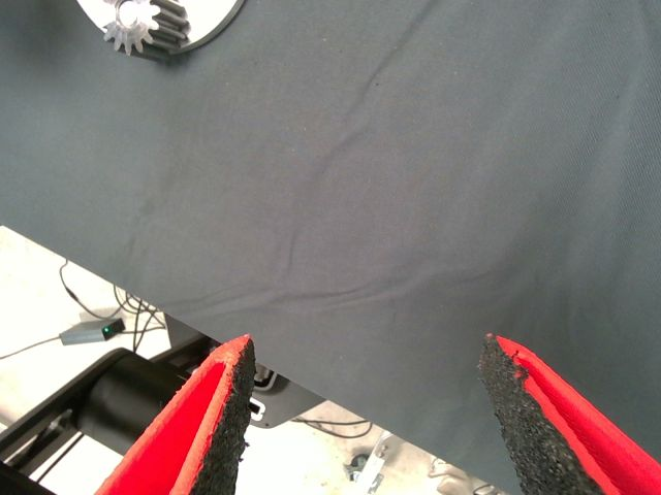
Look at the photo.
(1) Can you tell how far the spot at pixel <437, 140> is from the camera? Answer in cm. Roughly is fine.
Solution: 23 centimetres
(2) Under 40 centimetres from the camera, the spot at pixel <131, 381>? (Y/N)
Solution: N
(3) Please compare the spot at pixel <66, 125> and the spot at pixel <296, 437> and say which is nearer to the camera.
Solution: The spot at pixel <66, 125>
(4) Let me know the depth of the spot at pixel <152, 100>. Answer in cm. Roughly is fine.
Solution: 26 centimetres
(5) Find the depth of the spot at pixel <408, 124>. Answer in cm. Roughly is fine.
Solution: 23 centimetres
